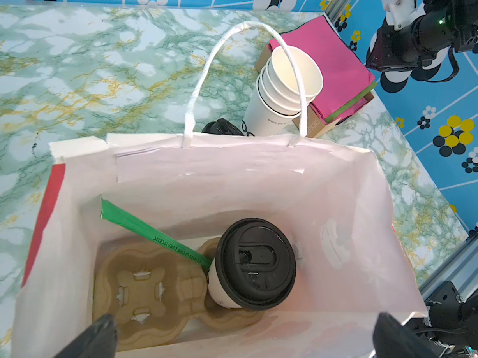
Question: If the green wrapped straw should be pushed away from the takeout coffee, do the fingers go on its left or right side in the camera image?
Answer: right

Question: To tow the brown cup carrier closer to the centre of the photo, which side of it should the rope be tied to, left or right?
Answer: right

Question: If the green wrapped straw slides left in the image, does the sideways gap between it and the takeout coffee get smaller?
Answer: no

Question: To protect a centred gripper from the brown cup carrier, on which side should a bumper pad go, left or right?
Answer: left

